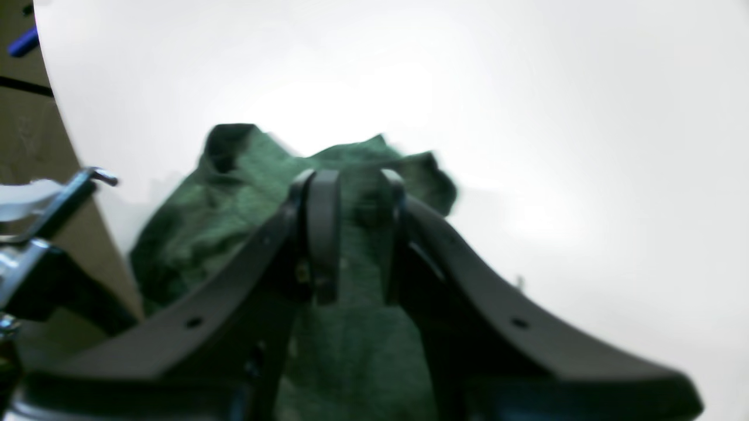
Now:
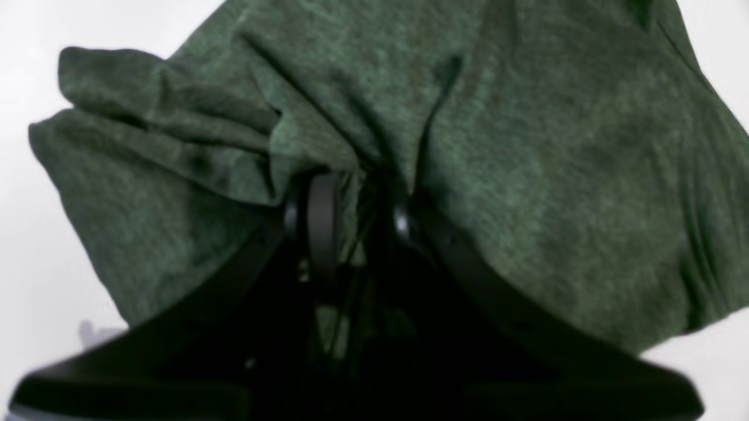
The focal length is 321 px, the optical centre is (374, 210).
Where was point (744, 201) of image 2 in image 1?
out of view
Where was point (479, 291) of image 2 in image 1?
on the gripper
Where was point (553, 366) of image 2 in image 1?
on the gripper
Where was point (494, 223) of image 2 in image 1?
out of view
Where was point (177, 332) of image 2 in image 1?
on the gripper
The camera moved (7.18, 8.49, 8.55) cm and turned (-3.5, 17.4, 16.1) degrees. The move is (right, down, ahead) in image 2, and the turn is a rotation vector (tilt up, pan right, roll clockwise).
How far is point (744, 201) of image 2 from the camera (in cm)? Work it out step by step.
Match in image 1: out of view, so can't triangulate
Depth by eye ≈ 12.2 cm
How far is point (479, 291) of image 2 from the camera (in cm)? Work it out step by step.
Match in image 1: it moves with the camera, so can't triangulate
Depth by eye ≈ 6.7 cm
